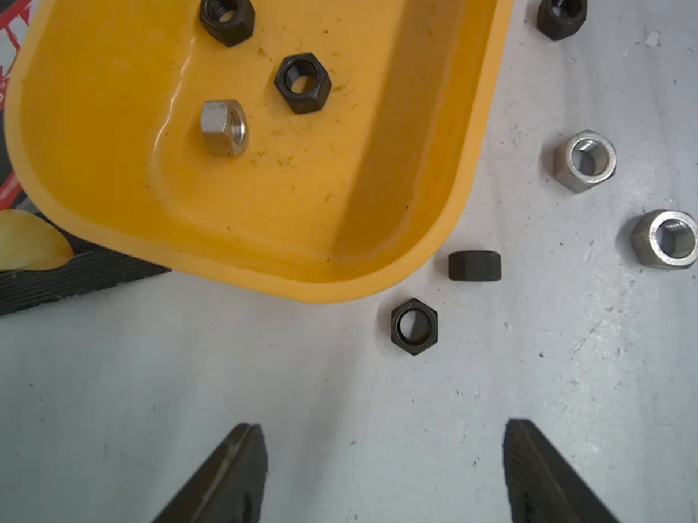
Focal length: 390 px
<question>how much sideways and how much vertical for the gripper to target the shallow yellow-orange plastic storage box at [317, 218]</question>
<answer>Left 1 in; up 0 in</answer>
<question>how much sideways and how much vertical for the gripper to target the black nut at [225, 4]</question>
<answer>Left 3 in; up 3 in</answer>
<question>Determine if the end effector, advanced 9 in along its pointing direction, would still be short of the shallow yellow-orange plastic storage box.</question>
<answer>Nope</answer>
